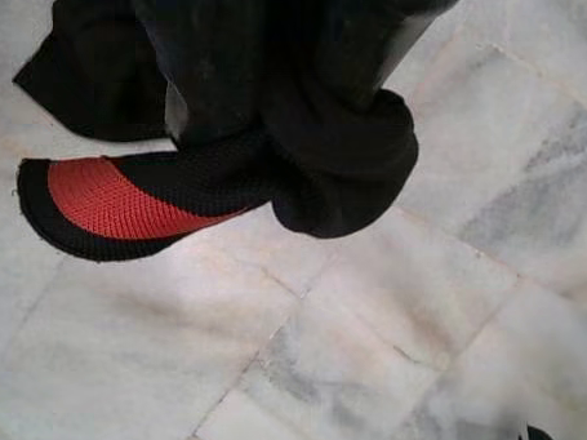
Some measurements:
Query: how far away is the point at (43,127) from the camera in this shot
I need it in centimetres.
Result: Approximately 64.8 cm.
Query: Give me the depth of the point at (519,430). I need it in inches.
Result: Depth: 35.3 in.
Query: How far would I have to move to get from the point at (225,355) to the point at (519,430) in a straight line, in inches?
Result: I get 20.3 in.
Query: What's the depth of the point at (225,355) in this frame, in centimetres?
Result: The camera is 77.6 cm from the point at (225,355).
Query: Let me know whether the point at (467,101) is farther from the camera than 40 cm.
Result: Yep.
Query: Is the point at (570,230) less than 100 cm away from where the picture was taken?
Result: Yep.
